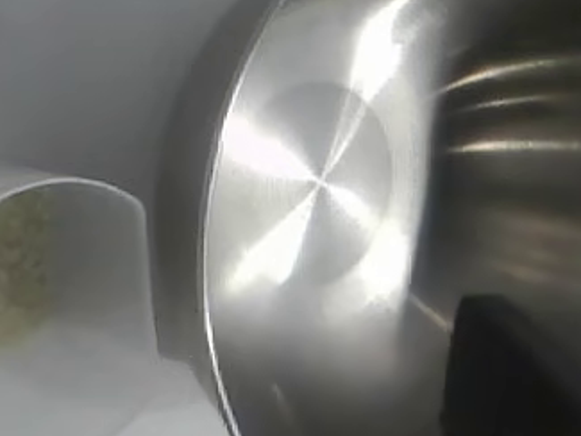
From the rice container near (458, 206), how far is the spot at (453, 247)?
17mm.
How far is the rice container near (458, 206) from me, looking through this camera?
382mm.
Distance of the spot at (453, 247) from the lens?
385mm.
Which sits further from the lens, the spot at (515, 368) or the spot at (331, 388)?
The spot at (331, 388).
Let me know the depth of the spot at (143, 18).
321mm.
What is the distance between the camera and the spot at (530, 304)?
366mm.
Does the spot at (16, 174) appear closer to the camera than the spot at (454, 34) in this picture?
Yes.
